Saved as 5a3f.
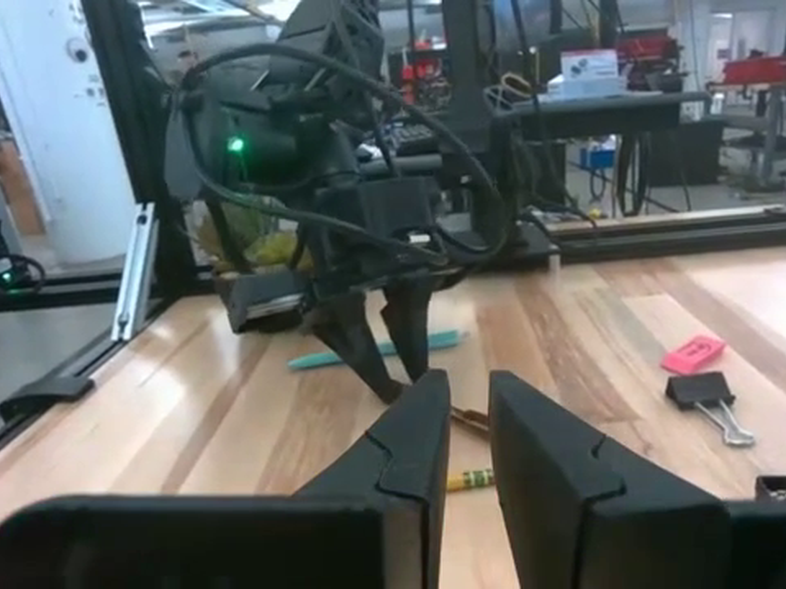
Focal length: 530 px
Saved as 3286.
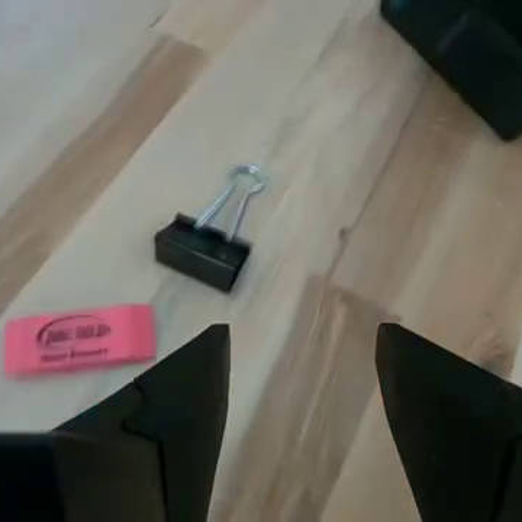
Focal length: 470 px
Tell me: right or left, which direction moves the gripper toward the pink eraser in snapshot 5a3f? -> Right.
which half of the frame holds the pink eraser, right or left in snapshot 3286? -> Left.
